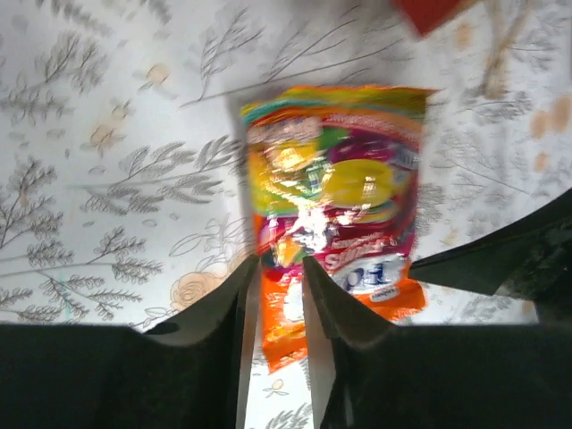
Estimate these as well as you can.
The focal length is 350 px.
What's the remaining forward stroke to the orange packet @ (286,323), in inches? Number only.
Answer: 0.4
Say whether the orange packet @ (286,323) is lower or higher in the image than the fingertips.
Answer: lower
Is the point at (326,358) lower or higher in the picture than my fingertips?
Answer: lower
